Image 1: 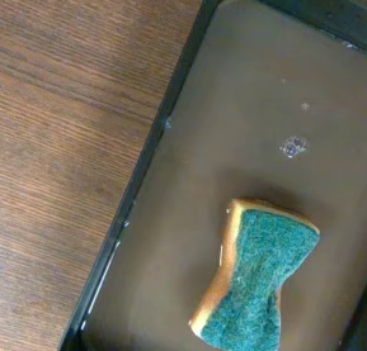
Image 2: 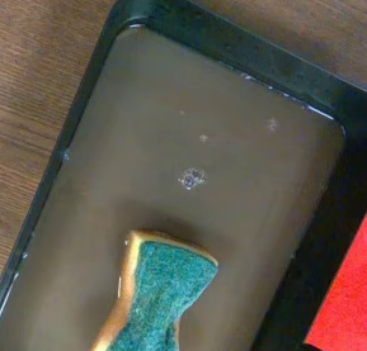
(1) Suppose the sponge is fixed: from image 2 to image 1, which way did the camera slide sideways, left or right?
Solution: left
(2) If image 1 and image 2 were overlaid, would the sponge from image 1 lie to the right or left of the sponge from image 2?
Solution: right
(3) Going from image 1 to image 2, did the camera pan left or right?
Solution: right
